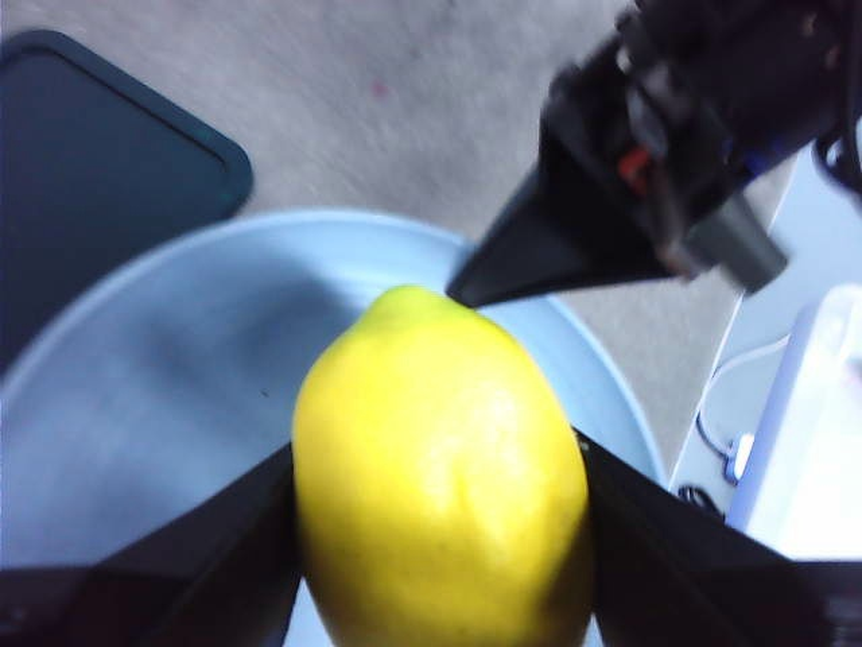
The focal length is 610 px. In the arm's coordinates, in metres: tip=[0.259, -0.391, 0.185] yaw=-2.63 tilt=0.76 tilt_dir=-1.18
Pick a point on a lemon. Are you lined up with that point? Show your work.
Lemon: at (439, 472)
Spot straight below the gripper: (440, 447)
Error right in the picture: about -0.005 m
Error up in the picture: about -0.012 m
Picture right, in the arm's axes = (cos(yaw), sin(yaw)) = (cos(-2.63), sin(-2.63)) = (-0.872, -0.490)
Picture up, in the arm's axes = (-sin(yaw), cos(yaw)) = (0.490, -0.872)
Move = error right * picture right + error up * picture up = -0.005 * (-0.872, -0.490) + (-0.012) * (0.490, -0.872) = (-0.002, 0.013) m
New position = tip + move = (0.259, -0.391) + (-0.002, 0.013) = (0.257, -0.378) m
Length of the move = sqrt((-0.002)^2 + 0.013^2) = 0.013 m
Lined up (within 0.02 m)? 0.013 < 0.02, so yes
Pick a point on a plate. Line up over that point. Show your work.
Plate: at (163, 391)
Spot straight below the gripper: (440, 447)
Error right in the picture: about -0.093 m
Error up in the picture: about 0.040 m
Picture right, in the arm's axes = (cos(yaw), sin(yaw)) = (cos(-2.63), sin(-2.63)) = (-0.872, -0.490)
Picture up, in the arm's axes = (-sin(yaw), cos(yaw)) = (0.490, -0.872)
Move = error right * picture right + error up * picture up = -0.093 * (-0.872, -0.490) + 0.040 * (0.490, -0.872) = (0.101, 0.011) m
New position = tip + move = (0.259, -0.391) + (0.101, 0.011) = (0.360, -0.380) m
Length of the move = sqrt(0.101^2 + 0.011^2) = 0.102 m
Lined up before moving (within 0.02 m)? 0.102 >= 0.02, so no
